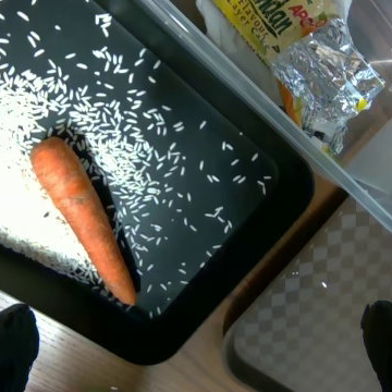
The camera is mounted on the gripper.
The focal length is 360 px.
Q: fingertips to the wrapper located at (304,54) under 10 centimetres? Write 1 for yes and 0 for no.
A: 0
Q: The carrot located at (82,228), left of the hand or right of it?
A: Left
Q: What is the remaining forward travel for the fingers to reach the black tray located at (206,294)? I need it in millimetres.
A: 140 millimetres
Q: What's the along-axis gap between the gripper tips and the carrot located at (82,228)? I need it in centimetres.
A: 13.2 centimetres
